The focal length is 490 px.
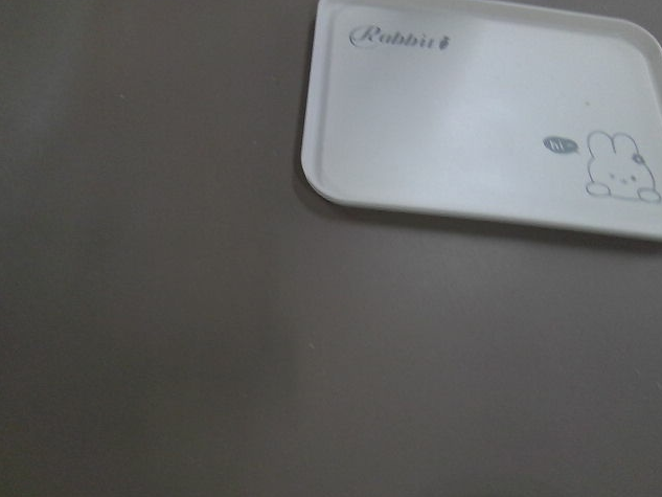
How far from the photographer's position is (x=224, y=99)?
370 mm

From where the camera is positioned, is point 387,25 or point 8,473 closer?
point 8,473

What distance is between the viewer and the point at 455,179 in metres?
0.35

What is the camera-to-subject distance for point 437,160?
36.2 cm

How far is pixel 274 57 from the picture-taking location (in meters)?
0.39

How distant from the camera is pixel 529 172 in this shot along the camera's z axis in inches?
14.33

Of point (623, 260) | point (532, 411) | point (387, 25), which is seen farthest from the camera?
point (387, 25)

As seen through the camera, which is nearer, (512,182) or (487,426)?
(487,426)

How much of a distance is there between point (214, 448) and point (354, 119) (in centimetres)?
24.7

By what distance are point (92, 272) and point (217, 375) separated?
0.10 meters

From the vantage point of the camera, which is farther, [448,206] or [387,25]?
[387,25]

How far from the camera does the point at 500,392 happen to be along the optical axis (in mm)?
294

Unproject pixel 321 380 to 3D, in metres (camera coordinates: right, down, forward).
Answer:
(-0.006, 0.078, 0.289)

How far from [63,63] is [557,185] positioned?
0.39m

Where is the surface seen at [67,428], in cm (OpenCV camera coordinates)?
(-14.5, 9.9, 26.6)

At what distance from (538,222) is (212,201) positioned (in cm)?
22.9

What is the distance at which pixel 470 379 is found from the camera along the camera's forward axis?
29.6 centimetres

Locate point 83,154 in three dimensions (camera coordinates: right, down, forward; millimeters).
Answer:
(-173, -66, 339)

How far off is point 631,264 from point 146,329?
0.33 meters

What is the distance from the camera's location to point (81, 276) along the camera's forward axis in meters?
0.30

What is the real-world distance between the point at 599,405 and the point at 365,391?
0.474 feet

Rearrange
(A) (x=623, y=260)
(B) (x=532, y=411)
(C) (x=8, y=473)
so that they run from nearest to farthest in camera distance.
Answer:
1. (C) (x=8, y=473)
2. (B) (x=532, y=411)
3. (A) (x=623, y=260)

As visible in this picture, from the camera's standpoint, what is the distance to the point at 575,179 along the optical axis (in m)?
0.36
